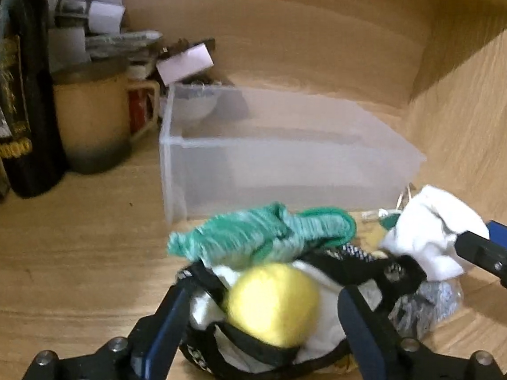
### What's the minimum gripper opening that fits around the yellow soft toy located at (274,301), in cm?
4.3 cm.

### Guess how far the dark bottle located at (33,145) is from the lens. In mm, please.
184 mm.

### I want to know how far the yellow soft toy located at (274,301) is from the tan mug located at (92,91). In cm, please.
24.0 cm.

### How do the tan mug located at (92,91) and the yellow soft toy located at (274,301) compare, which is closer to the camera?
The yellow soft toy.

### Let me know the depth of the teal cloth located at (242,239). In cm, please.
13.4 cm.

